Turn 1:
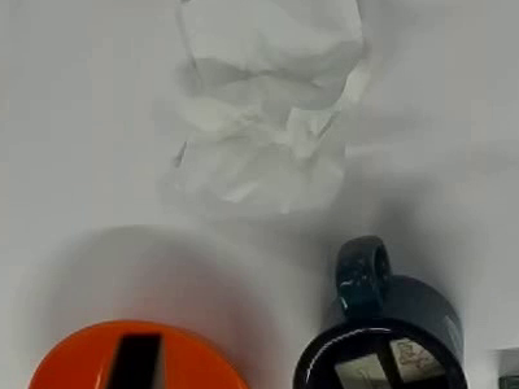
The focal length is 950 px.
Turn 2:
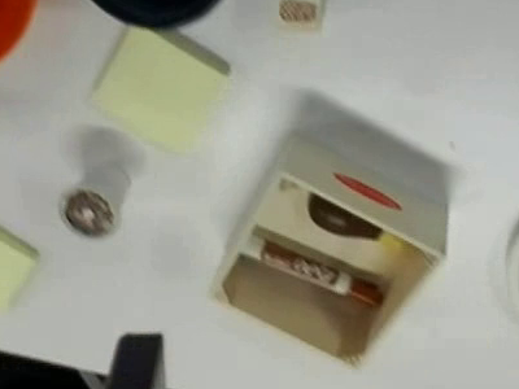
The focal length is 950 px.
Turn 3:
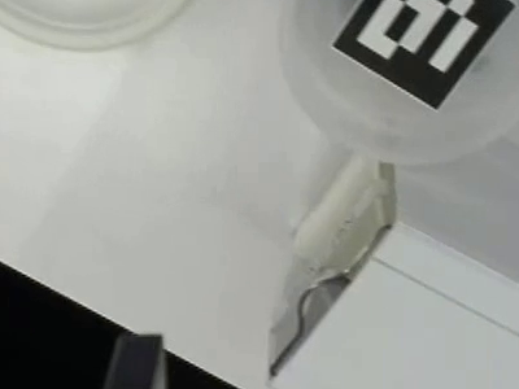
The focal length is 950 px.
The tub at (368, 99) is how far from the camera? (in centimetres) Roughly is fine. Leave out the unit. 43
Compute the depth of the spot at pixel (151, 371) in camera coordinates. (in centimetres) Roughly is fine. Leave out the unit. 14
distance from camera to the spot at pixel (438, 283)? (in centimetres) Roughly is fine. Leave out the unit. 41
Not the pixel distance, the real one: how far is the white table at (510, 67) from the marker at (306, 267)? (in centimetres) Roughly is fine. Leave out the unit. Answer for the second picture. 22
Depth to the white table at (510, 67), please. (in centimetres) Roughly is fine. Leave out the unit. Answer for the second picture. 64
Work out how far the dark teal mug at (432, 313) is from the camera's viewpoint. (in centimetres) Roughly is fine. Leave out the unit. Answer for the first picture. 57
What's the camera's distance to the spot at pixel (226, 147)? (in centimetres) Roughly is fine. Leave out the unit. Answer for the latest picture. 54
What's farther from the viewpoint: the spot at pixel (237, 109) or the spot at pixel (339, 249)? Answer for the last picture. spot at pixel (237, 109)
